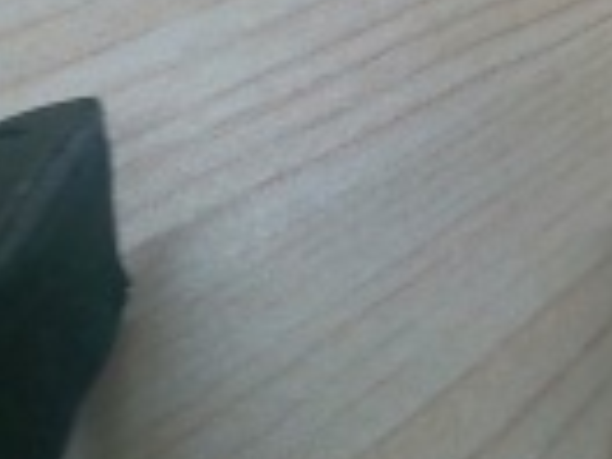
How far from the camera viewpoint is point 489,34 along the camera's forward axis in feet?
0.388

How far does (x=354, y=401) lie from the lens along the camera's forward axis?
4.05 inches

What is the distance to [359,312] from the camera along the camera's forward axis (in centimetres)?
10.6

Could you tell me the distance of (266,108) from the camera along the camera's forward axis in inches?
4.56

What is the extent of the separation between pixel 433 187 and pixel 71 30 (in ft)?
0.154

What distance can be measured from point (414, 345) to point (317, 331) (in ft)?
0.034

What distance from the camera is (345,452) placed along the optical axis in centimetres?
10.1

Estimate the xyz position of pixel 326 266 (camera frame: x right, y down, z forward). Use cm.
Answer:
(0.2, 0.4, 10.9)

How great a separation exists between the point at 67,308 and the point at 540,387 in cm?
4.8

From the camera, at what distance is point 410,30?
0.390 ft

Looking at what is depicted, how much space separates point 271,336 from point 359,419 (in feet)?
0.042

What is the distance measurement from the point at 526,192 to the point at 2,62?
0.062 metres

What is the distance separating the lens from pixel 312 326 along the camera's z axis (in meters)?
0.106

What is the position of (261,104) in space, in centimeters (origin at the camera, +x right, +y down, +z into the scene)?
(-0.5, -1.4, 11.6)

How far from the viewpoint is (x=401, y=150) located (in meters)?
0.113

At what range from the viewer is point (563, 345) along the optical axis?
10.4 centimetres

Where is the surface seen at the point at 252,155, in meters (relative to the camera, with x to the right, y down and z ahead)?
(-0.006, -0.008, 0.114)

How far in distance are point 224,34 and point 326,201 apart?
0.081 ft
